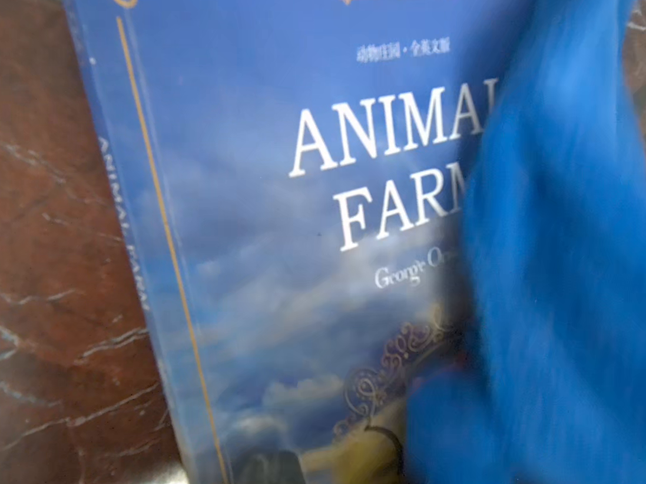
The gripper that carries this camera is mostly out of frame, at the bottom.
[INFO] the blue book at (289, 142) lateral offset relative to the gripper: 0.004 m right
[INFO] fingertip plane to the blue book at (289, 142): 0.034 m
